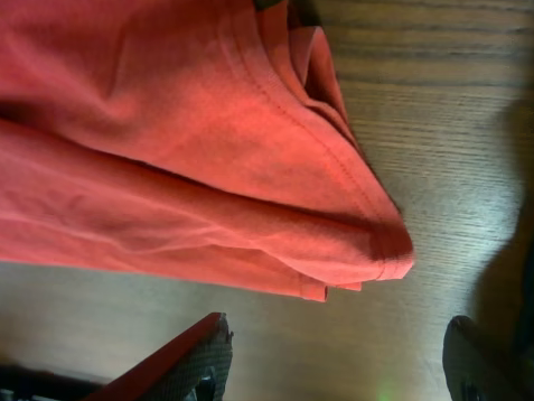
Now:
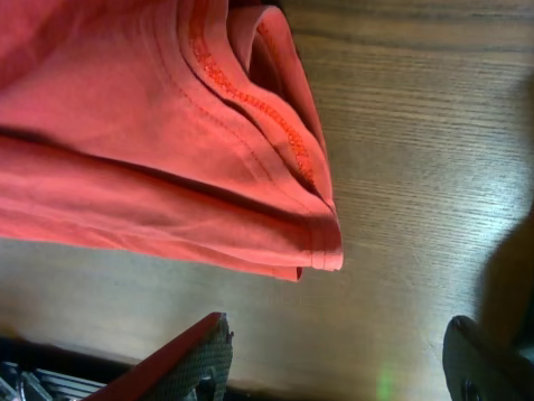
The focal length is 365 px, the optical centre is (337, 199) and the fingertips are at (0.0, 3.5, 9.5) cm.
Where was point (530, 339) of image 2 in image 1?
[521, 354]
